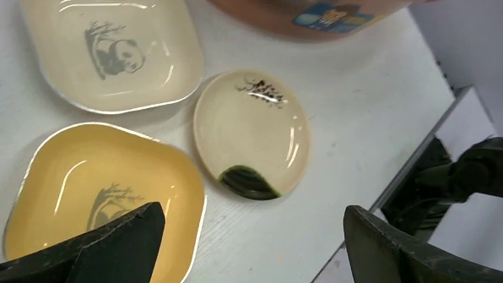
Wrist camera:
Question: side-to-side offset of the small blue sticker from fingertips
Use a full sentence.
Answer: The arm's lateral step to align the jaws with the small blue sticker is 0.073 m to the right.

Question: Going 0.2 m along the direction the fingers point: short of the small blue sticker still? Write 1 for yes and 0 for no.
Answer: 1

